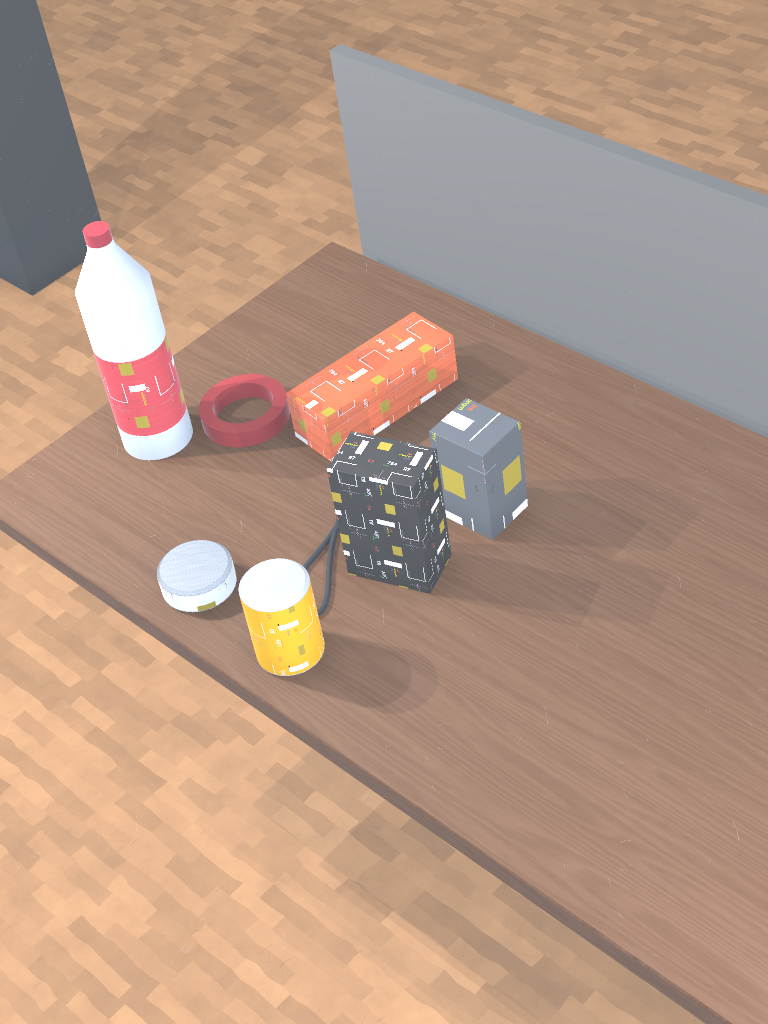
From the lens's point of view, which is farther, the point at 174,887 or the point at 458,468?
the point at 174,887

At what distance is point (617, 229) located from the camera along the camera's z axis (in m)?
1.940

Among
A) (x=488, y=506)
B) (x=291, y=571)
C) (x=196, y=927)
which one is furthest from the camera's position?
(x=196, y=927)

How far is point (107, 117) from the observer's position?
12.605ft

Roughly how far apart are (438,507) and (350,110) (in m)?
0.694

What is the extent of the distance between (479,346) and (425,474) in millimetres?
427

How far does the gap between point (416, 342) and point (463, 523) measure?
263 millimetres

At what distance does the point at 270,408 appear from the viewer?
1.988 metres

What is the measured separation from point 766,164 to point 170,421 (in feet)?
6.103

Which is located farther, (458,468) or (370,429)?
(370,429)

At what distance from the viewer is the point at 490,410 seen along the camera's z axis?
5.821 feet

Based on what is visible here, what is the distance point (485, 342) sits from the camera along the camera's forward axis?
2065 millimetres

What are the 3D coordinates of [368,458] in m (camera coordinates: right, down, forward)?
(-0.016, -0.056, 1.694)

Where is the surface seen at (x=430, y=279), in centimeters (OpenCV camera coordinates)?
(6.5, -32.6, 226.8)

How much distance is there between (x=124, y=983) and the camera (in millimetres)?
2183

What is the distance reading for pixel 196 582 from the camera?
177.6cm

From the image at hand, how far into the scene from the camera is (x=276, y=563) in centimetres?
167.5
